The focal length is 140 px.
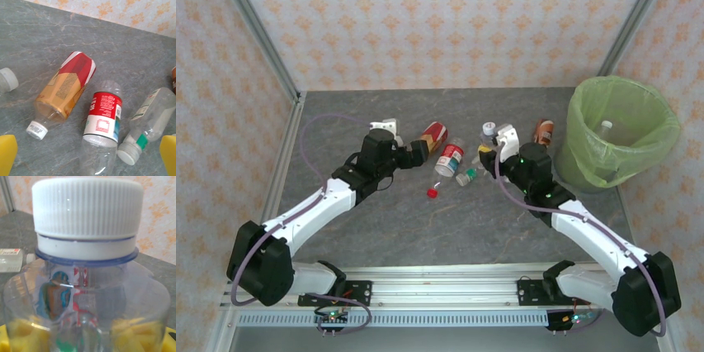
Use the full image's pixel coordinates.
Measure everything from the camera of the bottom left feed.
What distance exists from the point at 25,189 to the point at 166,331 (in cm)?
78.2

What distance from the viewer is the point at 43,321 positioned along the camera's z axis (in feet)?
0.24

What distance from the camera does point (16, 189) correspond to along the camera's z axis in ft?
2.27

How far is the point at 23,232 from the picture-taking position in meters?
0.58

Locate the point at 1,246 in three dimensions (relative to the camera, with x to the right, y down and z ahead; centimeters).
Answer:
(-31.5, -6.5, 50.9)

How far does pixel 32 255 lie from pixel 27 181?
42.1cm

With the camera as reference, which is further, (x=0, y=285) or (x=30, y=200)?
(x=30, y=200)

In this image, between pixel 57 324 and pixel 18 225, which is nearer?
pixel 57 324

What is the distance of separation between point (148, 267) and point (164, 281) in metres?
0.07

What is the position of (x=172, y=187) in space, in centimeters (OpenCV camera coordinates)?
(22.9, -20.7, 39.1)

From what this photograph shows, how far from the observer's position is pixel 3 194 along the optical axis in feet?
2.32

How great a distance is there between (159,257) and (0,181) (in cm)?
79.0

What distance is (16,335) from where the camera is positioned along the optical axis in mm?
60

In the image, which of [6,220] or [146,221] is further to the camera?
[6,220]

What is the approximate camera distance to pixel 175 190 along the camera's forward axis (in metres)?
0.39

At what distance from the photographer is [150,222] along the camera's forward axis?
1.535 feet

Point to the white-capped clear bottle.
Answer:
[87,286]

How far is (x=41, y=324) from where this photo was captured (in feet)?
0.23
